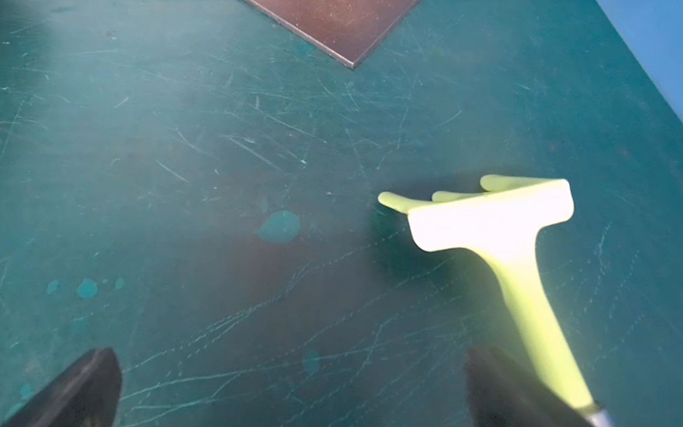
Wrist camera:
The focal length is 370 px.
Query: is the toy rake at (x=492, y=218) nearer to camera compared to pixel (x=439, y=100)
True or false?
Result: True
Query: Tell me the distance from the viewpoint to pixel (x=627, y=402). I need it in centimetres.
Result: It's 18 centimetres away.
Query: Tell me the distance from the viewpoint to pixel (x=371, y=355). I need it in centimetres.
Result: Somewhere near 16 centimetres.
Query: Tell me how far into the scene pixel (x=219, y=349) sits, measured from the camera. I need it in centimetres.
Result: I'd estimate 15 centimetres.
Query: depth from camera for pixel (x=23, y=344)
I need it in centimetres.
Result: Pixel (x=23, y=344) sits about 14 centimetres away.
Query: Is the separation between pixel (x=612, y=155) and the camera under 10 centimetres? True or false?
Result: False
